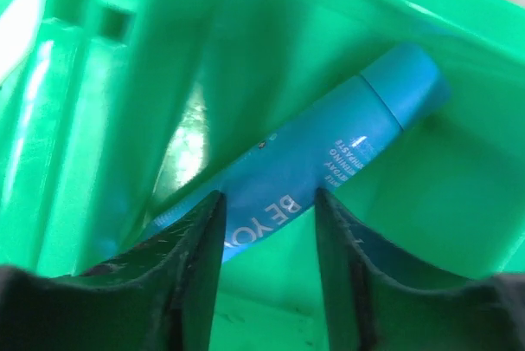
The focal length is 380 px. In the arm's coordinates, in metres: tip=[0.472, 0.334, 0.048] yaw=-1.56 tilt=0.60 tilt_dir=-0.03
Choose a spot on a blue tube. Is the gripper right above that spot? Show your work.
Blue tube: pixel (321, 147)
Where the gripper would land: (269, 197)
Offset right in the image ≈ 0.017 m
Offset up in the image ≈ 0.025 m
Image right, in the arm's axes = (cos(yaw), sin(yaw)) = (cos(-1.56), sin(-1.56)) = (0.011, -1.000)
Image up, in the arm's axes = (-sin(yaw), cos(yaw)) = (1.000, 0.011)
Move = offset right × image right + offset up × image up = 0.017 × (0.011, -1.000) + 0.025 × (1.000, 0.011) = (0.025, -0.017) m
Target = tip + move = (0.472, 0.334) + (0.025, -0.017) = (0.497, 0.317) m
Length of the move = √(0.025² + (-0.017)²) = 0.030 m
Lined up (within 0.02 m)? 0.030 ≥ 0.02, so no
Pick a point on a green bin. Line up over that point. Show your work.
Green bin: pixel (207, 29)
Where the gripper would land: (269, 197)
Offset right in the image ≈ -0.024 m
Offset up in the image ≈ 0.064 m
Image right, in the arm's axes = (cos(yaw), sin(yaw)) = (cos(-1.56), sin(-1.56)) = (0.011, -1.000)
Image up, in the arm's axes = (-sin(yaw), cos(yaw)) = (1.000, 0.011)
Move = offset right × image right + offset up × image up = -0.024 × (0.011, -1.000) + 0.064 × (1.000, 0.011) = (0.064, 0.025) m
Target = tip + move = (0.472, 0.334) + (0.064, 0.025) = (0.536, 0.359) m
Length of the move = √(0.064² + 0.025²) = 0.069 m
Lined up to begin with (within 0.02 m)? 0.069 ≥ 0.02, so no
